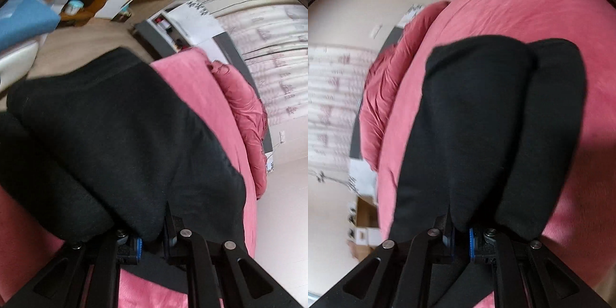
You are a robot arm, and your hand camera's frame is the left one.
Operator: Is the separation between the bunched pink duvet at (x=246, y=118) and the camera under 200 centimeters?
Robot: Yes
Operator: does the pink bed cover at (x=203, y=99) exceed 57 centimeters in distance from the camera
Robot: No
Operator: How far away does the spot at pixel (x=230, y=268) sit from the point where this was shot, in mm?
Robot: 42 millimeters
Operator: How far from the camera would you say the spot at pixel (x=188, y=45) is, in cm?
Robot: 130.3 centimeters
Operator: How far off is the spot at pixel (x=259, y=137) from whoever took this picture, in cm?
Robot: 120.6 centimeters
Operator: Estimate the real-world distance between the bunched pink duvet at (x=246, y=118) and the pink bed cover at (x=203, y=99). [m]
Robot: 0.926 meters
